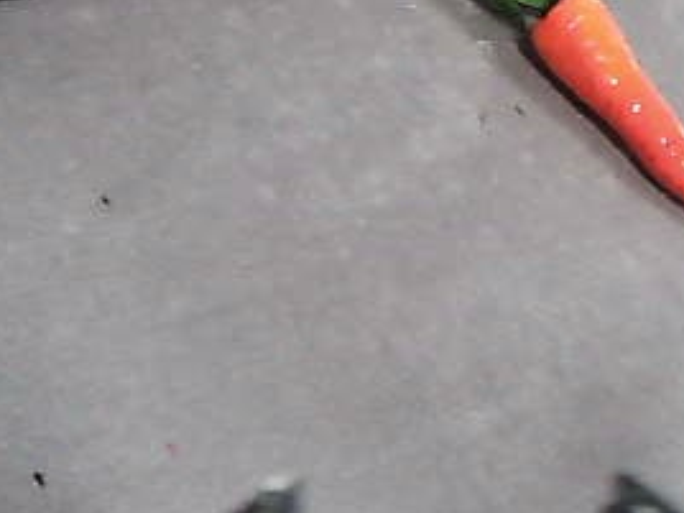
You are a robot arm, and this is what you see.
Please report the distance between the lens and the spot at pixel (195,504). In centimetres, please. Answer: 39.0 centimetres
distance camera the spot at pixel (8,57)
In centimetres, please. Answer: 49.5 centimetres
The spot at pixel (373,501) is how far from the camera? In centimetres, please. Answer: 41.0 centimetres
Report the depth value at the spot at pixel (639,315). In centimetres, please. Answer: 51.0 centimetres
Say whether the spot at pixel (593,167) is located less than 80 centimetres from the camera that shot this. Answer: yes
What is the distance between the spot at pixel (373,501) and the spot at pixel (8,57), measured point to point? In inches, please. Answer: 9.4 inches
